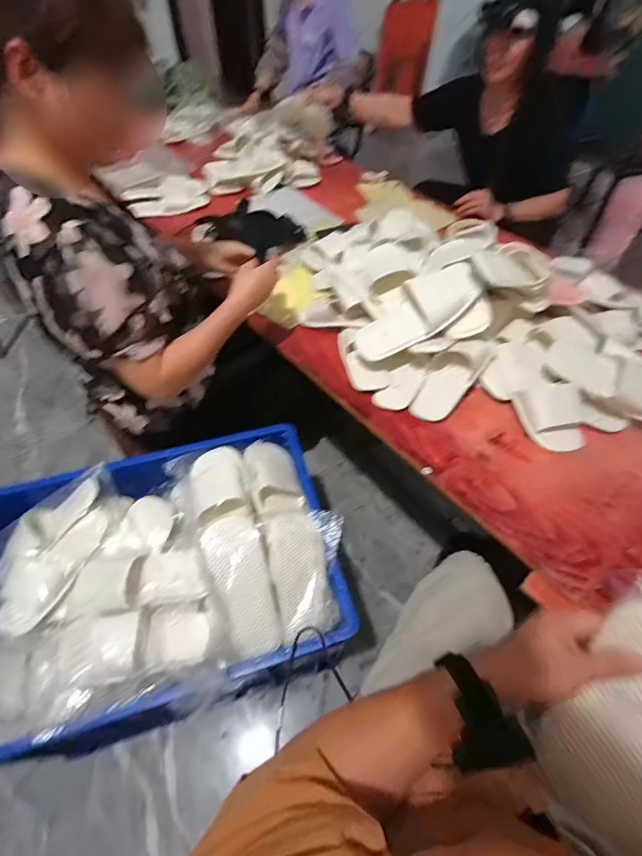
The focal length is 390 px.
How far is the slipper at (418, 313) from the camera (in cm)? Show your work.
Edge pixels: (355, 349), (475, 275)
True span across the line of sight ≈ 28.7 cm
Apparent span = sqrt((475 - 355)^2 + (349 - 275)^2) = 141 px
Depth = focal length * true span / apparent span = 390 * 28.7 / 141 = 79.4 cm
